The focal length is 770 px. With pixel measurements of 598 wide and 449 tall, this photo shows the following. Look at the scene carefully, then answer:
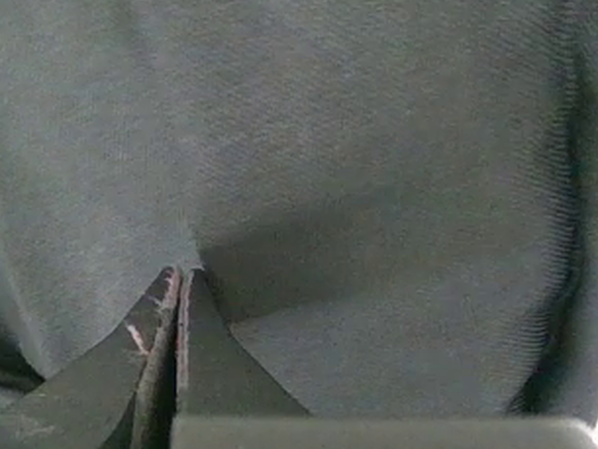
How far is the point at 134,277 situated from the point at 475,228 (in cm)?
7.5

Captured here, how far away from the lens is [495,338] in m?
0.16

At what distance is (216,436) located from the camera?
0.112 feet

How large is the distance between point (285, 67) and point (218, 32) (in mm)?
14

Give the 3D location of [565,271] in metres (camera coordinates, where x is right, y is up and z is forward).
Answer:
(0.050, -0.009, 0.153)

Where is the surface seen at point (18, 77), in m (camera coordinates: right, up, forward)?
(-0.062, 0.033, 0.164)

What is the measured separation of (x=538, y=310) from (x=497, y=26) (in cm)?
5.9

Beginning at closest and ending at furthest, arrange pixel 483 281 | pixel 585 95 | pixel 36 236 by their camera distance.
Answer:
pixel 585 95 → pixel 483 281 → pixel 36 236

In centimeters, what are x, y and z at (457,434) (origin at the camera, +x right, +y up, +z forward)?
(0.7, -0.9, 3.5)

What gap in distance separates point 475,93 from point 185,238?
6.5 centimetres

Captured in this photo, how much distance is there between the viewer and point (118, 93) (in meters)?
0.15

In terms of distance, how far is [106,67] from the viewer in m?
0.15

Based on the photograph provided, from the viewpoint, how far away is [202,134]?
146 mm

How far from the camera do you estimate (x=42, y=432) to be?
0.238ft

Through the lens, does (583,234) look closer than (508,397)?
Yes

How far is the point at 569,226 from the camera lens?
0.486ft

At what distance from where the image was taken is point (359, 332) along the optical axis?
16.3cm

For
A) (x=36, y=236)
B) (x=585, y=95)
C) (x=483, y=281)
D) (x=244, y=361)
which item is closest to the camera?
(x=244, y=361)

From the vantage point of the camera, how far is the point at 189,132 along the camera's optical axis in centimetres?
14.7

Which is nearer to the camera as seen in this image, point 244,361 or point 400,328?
point 244,361

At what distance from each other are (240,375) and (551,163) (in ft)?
0.25

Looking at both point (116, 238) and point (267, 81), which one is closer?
point (267, 81)

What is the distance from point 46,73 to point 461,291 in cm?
9.8
